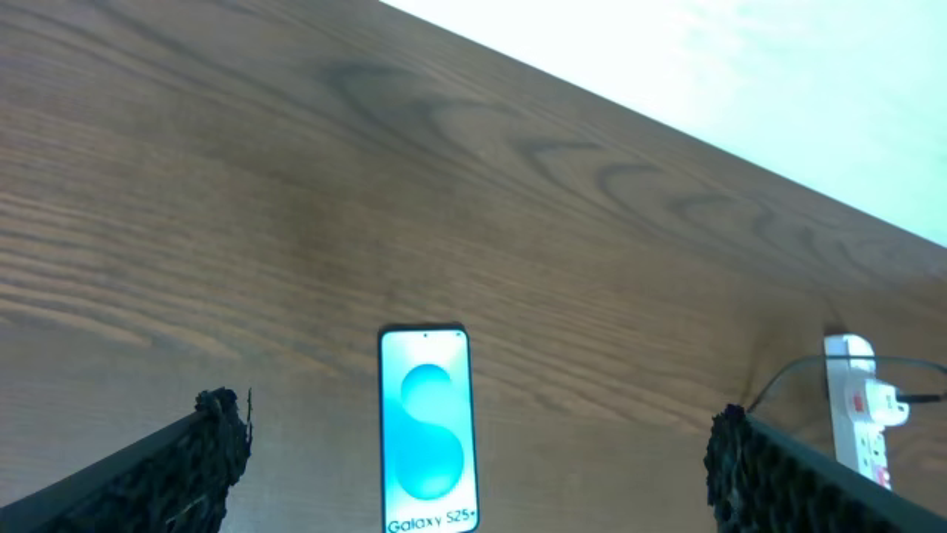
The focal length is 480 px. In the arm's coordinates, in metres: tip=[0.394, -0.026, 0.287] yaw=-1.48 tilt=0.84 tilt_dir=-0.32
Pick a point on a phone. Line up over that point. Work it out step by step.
Phone: pixel (425, 391)
Spot straight below the gripper: (312, 418)
Offset right in the picture ≈ 0.082 m
Offset up in the picture ≈ 0.022 m
Picture right, in the arm's axes = (cos(yaw), sin(yaw)) = (cos(-1.48), sin(-1.48)) = (0.091, -0.996)
Picture up, in the arm's axes = (-sin(yaw), cos(yaw)) = (0.996, 0.091)
Move = offset right × picture right + offset up × picture up = 0.082 × (0.091, -0.996) + 0.022 × (0.996, 0.091) = (0.029, -0.080) m
New position = tip + move = (0.394, -0.026) + (0.029, -0.080) = (0.423, -0.106) m
Distance to move = √(0.029² + (-0.080)²) = 0.085 m
Lined up to begin with (within 0.02 m)? 0.085 ≥ 0.02, so no
